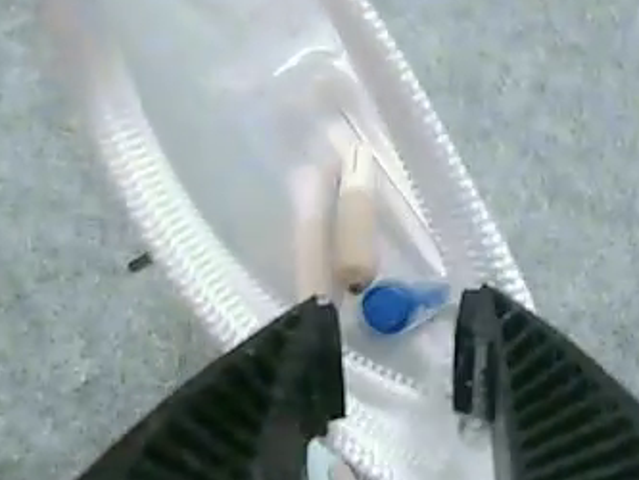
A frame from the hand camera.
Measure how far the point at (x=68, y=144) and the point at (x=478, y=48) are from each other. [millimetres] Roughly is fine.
It's about 171 mm.
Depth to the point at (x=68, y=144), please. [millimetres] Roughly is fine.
314 mm from the camera.
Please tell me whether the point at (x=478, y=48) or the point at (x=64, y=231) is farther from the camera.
The point at (x=478, y=48), it's more distant.
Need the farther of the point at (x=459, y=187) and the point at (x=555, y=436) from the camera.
The point at (x=459, y=187) is deeper.
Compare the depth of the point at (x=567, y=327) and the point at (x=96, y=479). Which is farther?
The point at (x=567, y=327) is the more distant one.
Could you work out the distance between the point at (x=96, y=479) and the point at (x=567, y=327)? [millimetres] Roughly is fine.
About 260 mm, straight-line.
